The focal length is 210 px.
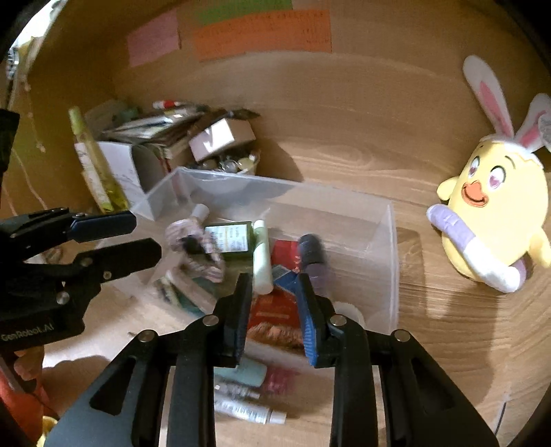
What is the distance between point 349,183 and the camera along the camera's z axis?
1.037ft

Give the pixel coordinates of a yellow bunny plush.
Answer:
(496, 220)

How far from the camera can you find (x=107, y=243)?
15.2 centimetres

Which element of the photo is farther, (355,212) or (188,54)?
(188,54)

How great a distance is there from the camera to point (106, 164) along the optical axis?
0.26 meters

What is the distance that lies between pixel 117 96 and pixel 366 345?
1.921ft

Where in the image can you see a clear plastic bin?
(389,261)

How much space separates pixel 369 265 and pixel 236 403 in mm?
191

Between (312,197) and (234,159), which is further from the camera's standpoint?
(234,159)

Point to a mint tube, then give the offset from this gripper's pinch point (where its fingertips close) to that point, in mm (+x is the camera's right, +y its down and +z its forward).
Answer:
(245, 375), offset (-22, 81, 10)

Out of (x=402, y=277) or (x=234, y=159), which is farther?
(x=234, y=159)

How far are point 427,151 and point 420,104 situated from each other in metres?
0.07

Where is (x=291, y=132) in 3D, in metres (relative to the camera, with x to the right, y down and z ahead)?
(0.029, -0.144, 0.296)

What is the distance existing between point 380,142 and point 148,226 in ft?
1.06

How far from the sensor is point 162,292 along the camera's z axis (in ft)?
0.59

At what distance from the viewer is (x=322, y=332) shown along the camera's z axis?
0.243 ft

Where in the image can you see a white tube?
(248, 411)

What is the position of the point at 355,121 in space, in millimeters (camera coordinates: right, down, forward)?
(115, -147, 249)

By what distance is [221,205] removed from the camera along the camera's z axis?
273 millimetres

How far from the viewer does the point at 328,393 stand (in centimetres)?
13.2

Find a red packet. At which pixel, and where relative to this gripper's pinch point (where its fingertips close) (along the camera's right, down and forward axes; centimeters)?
(276, 309), offset (0.2, 3.1, 3.7)

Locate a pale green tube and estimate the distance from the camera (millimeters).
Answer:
[262,261], 200 millimeters

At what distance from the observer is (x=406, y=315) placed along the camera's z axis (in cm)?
17.2
